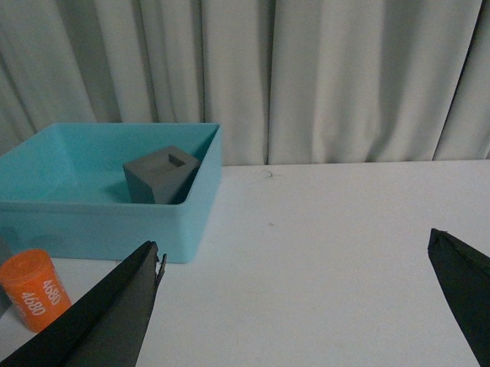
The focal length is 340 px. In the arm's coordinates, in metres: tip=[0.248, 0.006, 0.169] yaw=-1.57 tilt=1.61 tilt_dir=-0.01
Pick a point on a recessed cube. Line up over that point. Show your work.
Recessed cube: at (161, 176)
Going straight down, the gripper lands: below the image
Gap right in the image ≈ -0.143 m
Gap up in the image ≈ 0.341 m
Image right, in the arm's axes = (cos(yaw), sin(yaw)) = (cos(-1.57), sin(-1.57)) = (0.001, -1.000)
Image up, in the arm's axes = (-sin(yaw), cos(yaw)) = (1.000, 0.001)
Move = gap right × image right + gap up × image up = -0.143 × (0.001, -1.000) + 0.341 × (1.000, 0.001) = (0.341, 0.143) m
Target = tip + move = (0.248, 0.006) + (0.341, 0.143) = (0.589, 0.149) m
Length of the move = √(0.341² + 0.143²) = 0.370 m
Lined up before moving (within 0.02 m)? 0.370 ≥ 0.02, so no
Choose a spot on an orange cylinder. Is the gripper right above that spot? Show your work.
Orange cylinder: at (29, 280)
Going straight down, the gripper lands: below the image
Gap right in the image ≈ -0.233 m
Gap up in the image ≈ 0.161 m
Image right, in the arm's axes = (cos(yaw), sin(yaw)) = (cos(-1.57), sin(-1.57)) = (0.001, -1.000)
Image up, in the arm's axes = (-sin(yaw), cos(yaw)) = (1.000, 0.001)
Move = gap right × image right + gap up × image up = -0.233 × (0.001, -1.000) + 0.161 × (1.000, 0.001) = (0.161, 0.233) m
Target = tip + move = (0.248, 0.006) + (0.161, 0.233) = (0.409, 0.239) m
Length of the move = √(0.161² + 0.233²) = 0.283 m
Lined up (within 0.02 m)? 0.283 ≥ 0.02, so no
